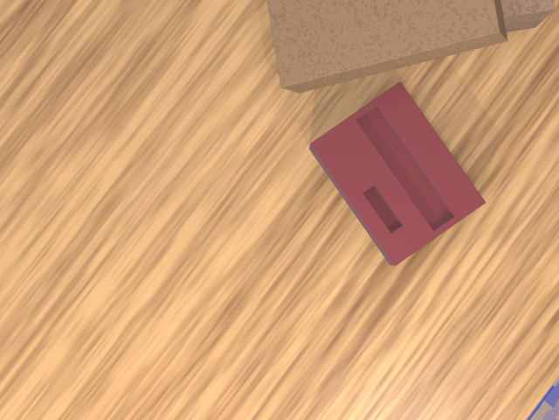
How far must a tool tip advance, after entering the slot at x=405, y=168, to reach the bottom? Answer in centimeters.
0.8 centimeters

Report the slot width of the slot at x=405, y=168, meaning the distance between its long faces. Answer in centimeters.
2.1 centimeters

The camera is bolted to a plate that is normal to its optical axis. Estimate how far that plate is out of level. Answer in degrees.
3°

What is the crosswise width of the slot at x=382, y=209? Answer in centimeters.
1.2 centimeters

